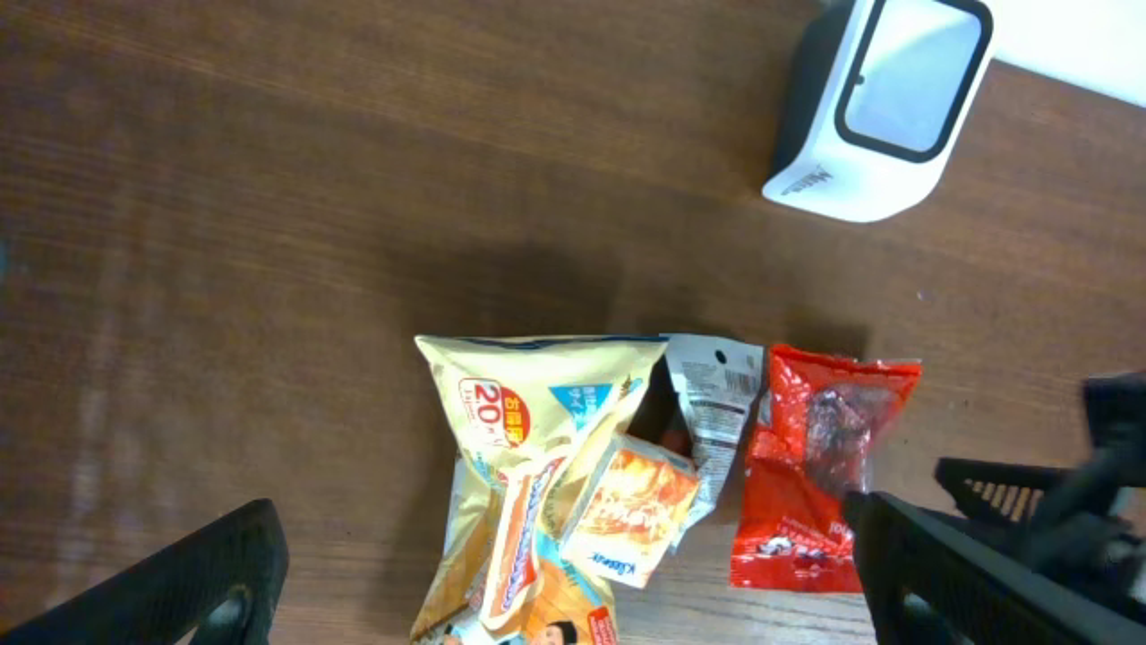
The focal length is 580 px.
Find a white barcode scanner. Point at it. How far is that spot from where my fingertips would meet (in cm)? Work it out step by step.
Where the fingertips would meet: at (568, 529), depth: about 9.5 cm
White barcode scanner: at (892, 54), depth: about 31.4 cm
Forward = object depth - fingertip depth = 31.4 - 9.5 = 21.9 cm
Right of the fingertips: about 17.4 cm
Down from the fingertips: about -18.0 cm
Total distance = sqrt(forward^2 + right^2 + down^2) = sqrt(21.9^2 + 17.4^2 + (-18.0)^2) = 33.3 cm
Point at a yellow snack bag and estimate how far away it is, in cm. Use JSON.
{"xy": [539, 395], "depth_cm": 28.5}
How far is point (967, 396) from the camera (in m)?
0.419
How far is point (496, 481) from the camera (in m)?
0.283
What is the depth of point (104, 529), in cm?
30.6
